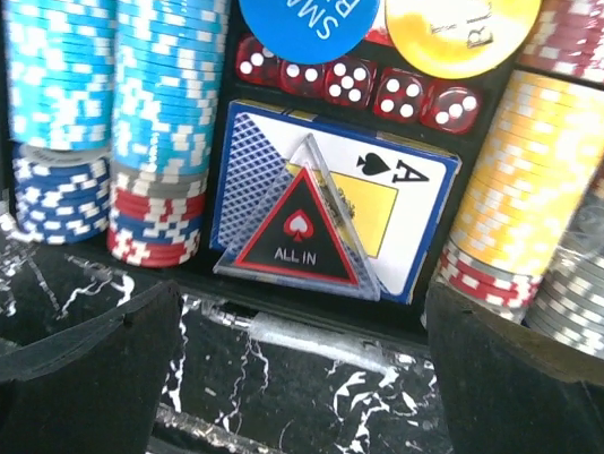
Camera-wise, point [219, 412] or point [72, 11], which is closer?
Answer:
Point [72, 11]
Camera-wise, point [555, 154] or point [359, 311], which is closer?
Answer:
Point [555, 154]
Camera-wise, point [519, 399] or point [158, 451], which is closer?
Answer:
Point [519, 399]
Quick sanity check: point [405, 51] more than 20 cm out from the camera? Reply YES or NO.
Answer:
NO
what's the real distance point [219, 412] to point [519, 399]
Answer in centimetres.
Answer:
23.2 cm
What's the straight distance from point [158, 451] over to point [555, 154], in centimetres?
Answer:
29.9 cm
